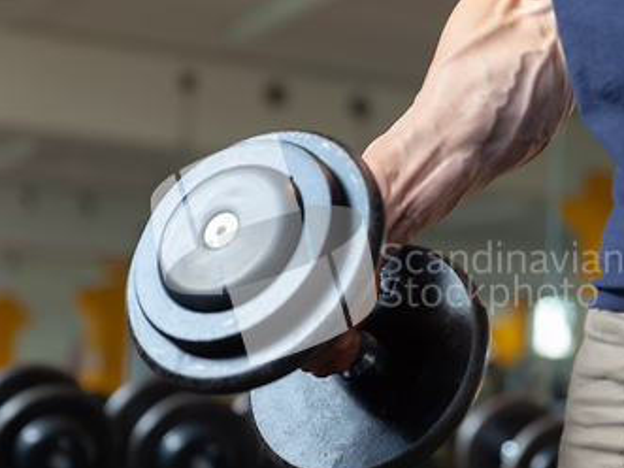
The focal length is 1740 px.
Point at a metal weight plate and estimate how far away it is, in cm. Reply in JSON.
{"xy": [213, 221], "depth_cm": 132.9}
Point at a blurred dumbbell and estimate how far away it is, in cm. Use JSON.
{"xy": [38, 438], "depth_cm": 271.9}
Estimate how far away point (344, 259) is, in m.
1.299
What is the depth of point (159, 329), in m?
1.308
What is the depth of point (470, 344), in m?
1.384
